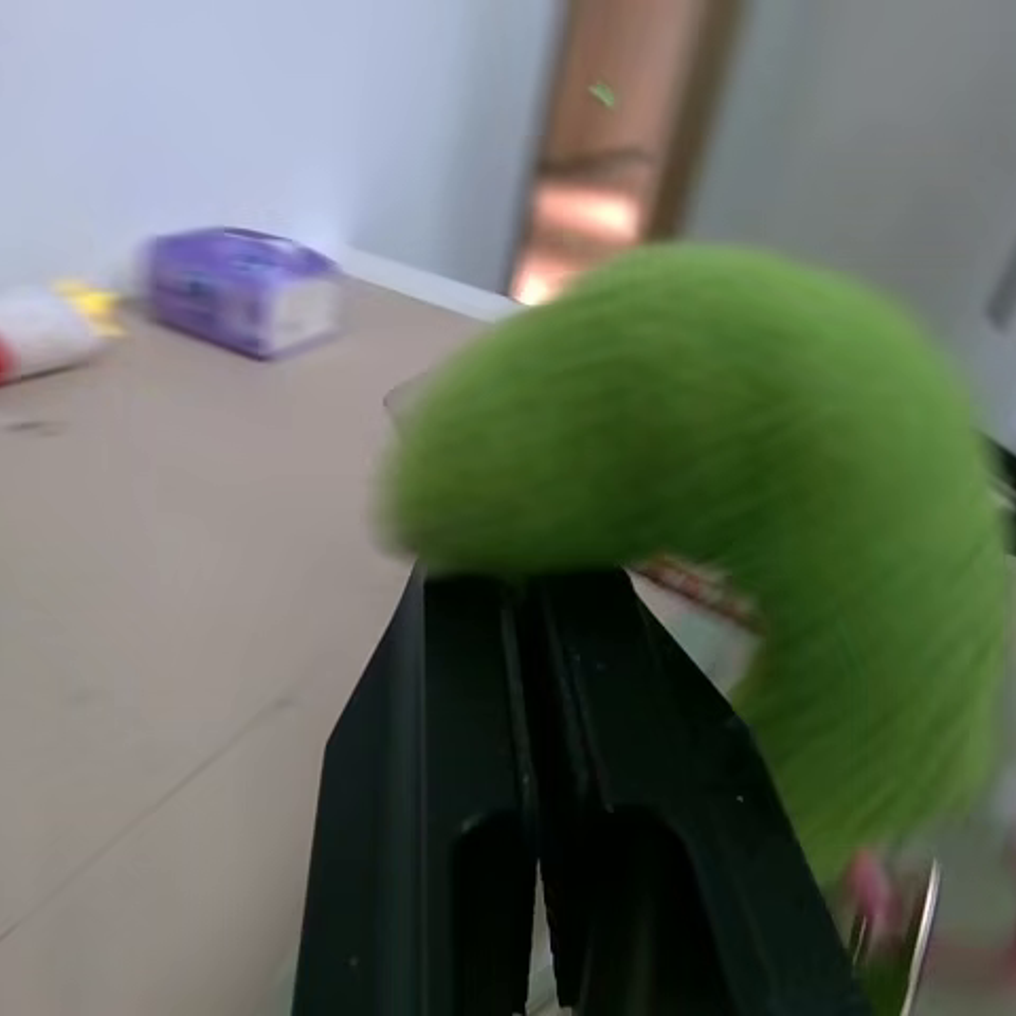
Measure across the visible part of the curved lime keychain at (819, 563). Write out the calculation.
Real size ≈ 5.4 cm
Edge pixels: (509, 320), (995, 701)
Apparent size = sqrt((995 - 509)^2 + (701 - 320)^2) = 618 px
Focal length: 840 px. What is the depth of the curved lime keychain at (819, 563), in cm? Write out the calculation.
Distance = focal length * real size / apparent size = 840 * 5.4 / 618 = 7.3 cm
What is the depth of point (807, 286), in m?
0.068
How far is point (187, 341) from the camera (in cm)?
62.1
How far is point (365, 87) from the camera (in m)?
0.833
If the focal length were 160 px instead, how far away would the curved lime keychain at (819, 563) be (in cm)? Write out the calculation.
Distance = focal length * real size / apparent size = 160 * 5.4 / 618 = 1.4 cm
